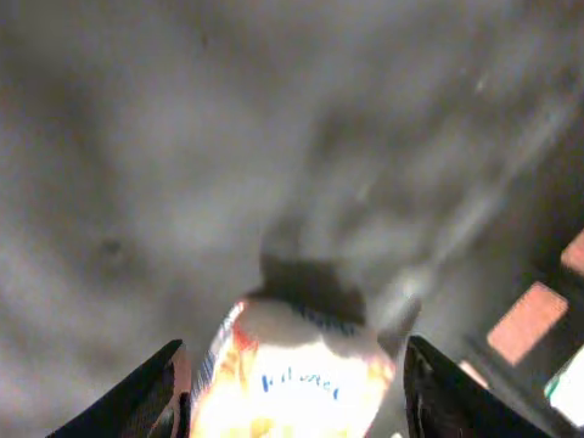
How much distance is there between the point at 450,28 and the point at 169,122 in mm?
82

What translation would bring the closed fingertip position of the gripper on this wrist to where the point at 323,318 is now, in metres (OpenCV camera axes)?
(0.009, -0.001, 0.036)

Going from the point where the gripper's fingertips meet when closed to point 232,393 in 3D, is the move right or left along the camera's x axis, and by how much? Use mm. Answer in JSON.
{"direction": "left", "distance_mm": 19}

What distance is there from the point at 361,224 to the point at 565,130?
75 millimetres

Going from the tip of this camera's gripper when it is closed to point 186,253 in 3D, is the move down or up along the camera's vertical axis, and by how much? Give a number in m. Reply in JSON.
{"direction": "up", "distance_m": 0.024}

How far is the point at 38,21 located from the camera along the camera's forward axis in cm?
9.0

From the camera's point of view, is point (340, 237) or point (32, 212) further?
point (340, 237)

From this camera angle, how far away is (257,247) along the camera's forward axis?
12.3cm

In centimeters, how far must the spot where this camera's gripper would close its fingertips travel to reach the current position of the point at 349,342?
3.5

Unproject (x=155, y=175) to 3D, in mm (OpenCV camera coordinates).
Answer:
(-37, -12, 109)

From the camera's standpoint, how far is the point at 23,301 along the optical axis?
0.114 meters

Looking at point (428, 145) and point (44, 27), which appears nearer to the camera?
point (44, 27)

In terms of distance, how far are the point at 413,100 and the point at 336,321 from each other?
7.4 cm

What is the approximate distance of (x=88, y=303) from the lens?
118 mm

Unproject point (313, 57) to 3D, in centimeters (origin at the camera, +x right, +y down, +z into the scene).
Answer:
(0.6, -4.3, 10.6)

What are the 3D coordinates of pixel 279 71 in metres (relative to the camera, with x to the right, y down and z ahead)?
(-0.003, -0.039, 0.105)

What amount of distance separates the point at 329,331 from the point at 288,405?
0.025 m

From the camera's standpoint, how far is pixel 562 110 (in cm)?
12.6

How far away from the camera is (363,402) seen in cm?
12.3

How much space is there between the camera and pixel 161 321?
0.125 metres

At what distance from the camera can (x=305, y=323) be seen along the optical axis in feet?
0.412

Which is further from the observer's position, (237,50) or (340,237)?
(340,237)

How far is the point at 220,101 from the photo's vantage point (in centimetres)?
10.5

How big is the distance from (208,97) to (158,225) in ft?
0.127

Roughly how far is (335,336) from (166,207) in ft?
0.213
